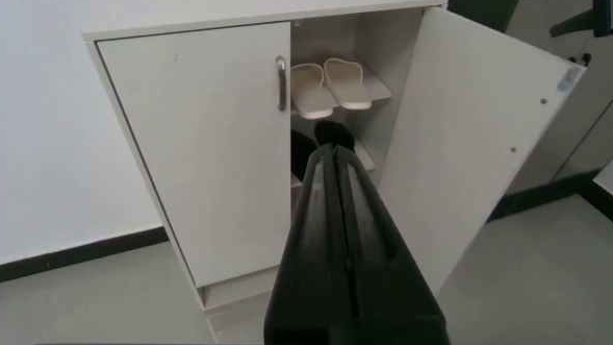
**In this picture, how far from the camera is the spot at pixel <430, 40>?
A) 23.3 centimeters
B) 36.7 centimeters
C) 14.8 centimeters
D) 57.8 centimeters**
D

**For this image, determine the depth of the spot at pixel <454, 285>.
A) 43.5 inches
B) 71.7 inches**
A

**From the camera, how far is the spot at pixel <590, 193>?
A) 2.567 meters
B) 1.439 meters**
B

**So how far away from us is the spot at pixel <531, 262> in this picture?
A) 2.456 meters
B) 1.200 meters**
B

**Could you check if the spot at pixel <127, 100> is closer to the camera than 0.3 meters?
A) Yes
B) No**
B

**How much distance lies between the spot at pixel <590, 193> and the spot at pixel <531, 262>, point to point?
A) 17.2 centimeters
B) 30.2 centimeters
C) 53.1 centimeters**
C

